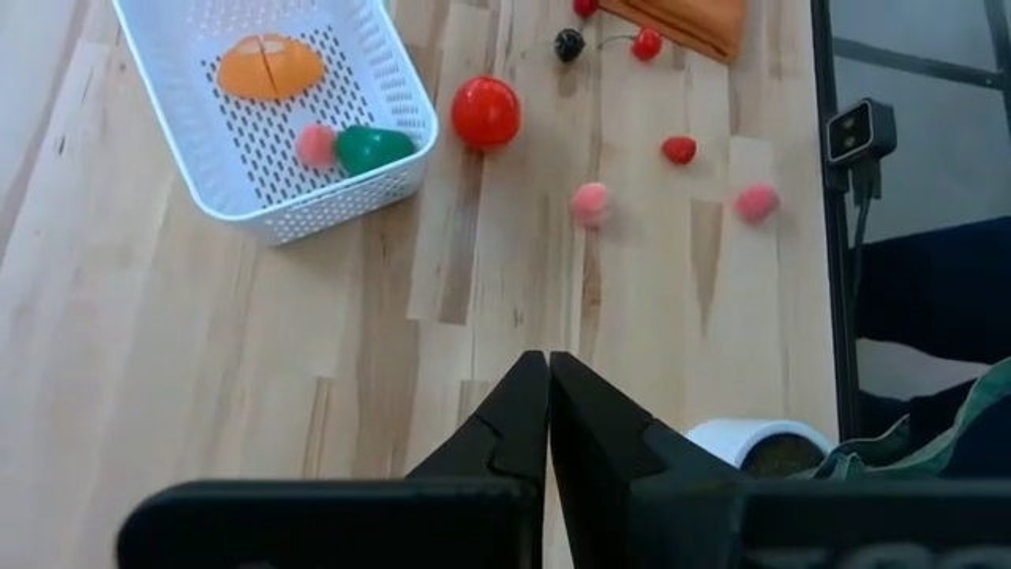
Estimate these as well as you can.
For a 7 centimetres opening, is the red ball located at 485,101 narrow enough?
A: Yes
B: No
A
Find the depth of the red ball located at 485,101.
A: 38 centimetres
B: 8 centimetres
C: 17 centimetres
A
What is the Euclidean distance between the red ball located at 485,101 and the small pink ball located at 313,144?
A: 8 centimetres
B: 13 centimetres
B
